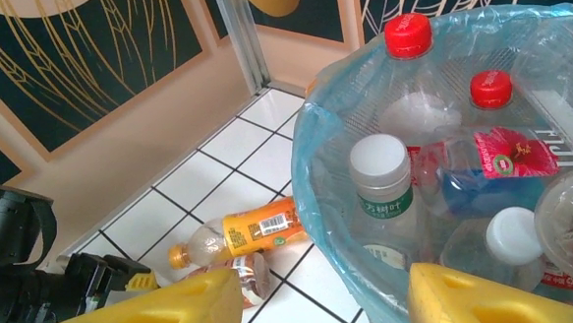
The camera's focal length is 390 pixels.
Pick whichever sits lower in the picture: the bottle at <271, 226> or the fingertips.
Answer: The fingertips.
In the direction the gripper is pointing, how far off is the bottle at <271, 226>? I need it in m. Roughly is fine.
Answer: 0.31 m.
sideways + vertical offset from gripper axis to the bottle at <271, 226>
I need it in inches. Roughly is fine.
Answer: Left: 2 in, then down: 9 in.
